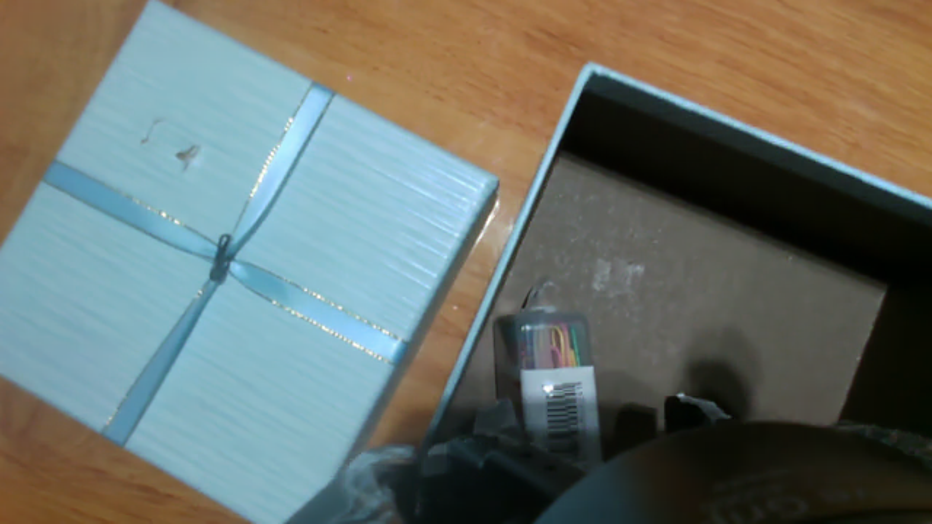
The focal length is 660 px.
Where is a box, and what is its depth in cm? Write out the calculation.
Position in the image: (241, 239)
Edges: (126, 446), (325, 88)
Size in the image = sqrt((325 - 126)**2 + (446 - 88)**2) = 410 px
True size ~ 14.6 cm
Depth = focal length * true size / size in the image = 660 * 14.6 / 410 = 23.5 cm
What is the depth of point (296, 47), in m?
0.283
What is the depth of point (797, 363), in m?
0.260
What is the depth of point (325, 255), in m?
0.239
